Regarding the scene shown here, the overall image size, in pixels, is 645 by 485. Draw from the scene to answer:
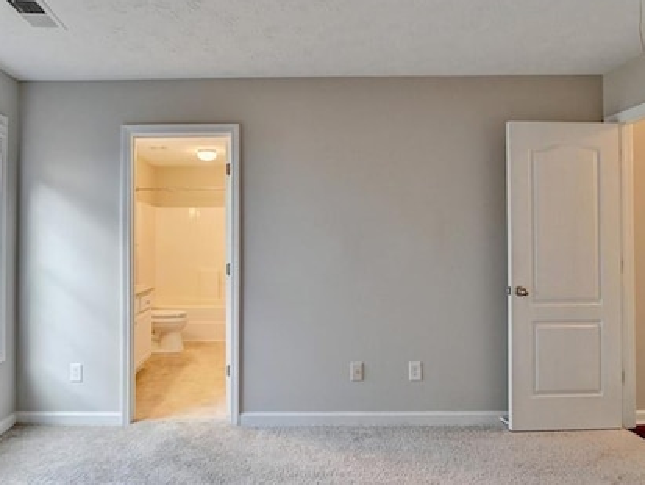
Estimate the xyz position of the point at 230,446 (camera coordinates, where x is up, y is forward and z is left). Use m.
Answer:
(-1.27, 2.75, 0.59)

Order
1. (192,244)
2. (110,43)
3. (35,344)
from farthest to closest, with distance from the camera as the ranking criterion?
(192,244) → (35,344) → (110,43)

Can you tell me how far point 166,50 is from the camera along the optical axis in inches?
103

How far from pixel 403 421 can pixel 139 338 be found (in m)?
2.56

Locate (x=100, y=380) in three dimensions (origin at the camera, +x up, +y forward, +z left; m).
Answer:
(-0.98, 3.01, 1.58)

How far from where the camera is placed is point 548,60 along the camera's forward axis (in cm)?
314

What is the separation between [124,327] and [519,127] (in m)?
3.03

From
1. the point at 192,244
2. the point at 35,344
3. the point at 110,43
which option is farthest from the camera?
the point at 192,244

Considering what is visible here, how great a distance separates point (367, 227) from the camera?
10.7ft

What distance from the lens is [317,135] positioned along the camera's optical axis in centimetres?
321

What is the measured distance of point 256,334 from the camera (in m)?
3.14

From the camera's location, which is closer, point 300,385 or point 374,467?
point 374,467

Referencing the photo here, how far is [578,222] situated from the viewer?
3290 mm

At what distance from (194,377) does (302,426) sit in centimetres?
149

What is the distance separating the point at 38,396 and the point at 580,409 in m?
3.73

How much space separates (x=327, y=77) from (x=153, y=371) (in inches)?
125

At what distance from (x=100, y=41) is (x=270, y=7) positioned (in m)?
1.04

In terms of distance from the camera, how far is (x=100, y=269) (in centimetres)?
302

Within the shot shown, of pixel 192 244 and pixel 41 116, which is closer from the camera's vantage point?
pixel 41 116

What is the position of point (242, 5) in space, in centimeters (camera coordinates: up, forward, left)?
(115, 216, 40)

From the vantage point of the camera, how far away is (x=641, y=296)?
3483 millimetres

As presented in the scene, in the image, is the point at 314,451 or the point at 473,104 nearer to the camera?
the point at 314,451

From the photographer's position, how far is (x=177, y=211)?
615 centimetres
